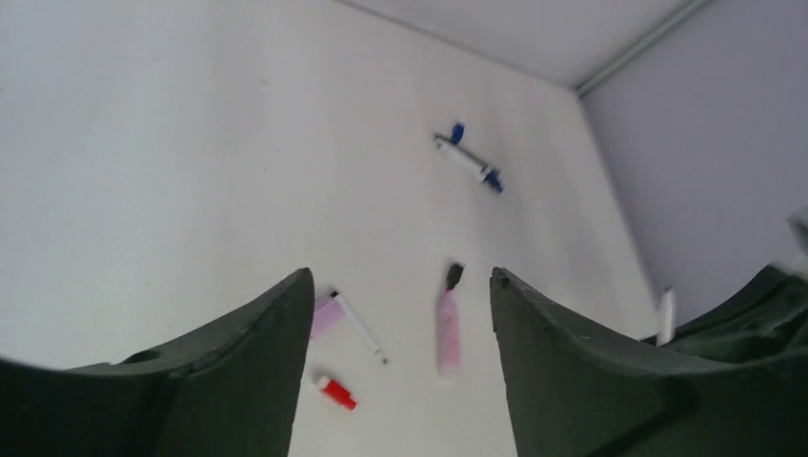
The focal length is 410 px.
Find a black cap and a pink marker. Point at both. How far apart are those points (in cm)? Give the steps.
Black cap: at (455, 270), depth ≈ 48.7 cm
Pink marker: at (447, 305), depth ≈ 46.2 cm
Gap across the image ≈ 3.8 cm
Depth gap = 48.7 - 46.2 = 2.5 cm
Distance = sqrt(gap across the image^2 + depth gap^2) = sqrt(3.8^2 + 2.5^2) = 4.5 cm
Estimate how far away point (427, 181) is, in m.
0.531
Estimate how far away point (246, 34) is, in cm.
47.4
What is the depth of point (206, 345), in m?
0.082
